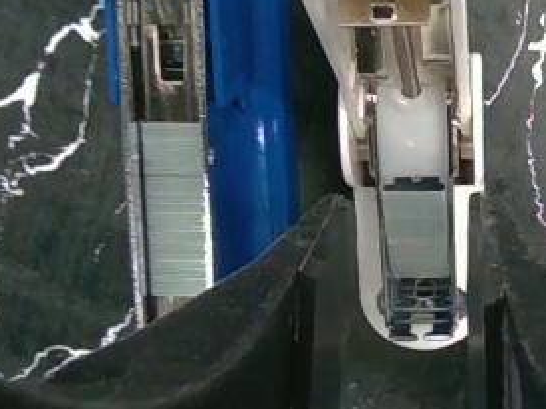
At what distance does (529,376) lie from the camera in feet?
0.223

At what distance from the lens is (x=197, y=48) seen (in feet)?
0.517

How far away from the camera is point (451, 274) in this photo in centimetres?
17.8

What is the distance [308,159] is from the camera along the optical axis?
19.0 cm

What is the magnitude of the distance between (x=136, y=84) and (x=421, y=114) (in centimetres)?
5.2

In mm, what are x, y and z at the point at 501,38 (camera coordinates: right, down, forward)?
(47, -34, 172)

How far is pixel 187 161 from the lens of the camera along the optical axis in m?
0.166

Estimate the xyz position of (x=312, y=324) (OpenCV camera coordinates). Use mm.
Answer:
(5, 15, 109)

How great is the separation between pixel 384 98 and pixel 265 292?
0.060m

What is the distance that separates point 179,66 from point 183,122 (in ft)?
0.033

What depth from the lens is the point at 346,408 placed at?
208mm

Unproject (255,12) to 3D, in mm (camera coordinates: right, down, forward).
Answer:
(-3, -38, 172)

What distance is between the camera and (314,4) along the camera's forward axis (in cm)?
11.6

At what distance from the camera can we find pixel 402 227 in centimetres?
17.2

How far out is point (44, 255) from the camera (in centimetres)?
21.1

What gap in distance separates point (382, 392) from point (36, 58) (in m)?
0.107

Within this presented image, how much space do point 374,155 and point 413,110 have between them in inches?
0.57
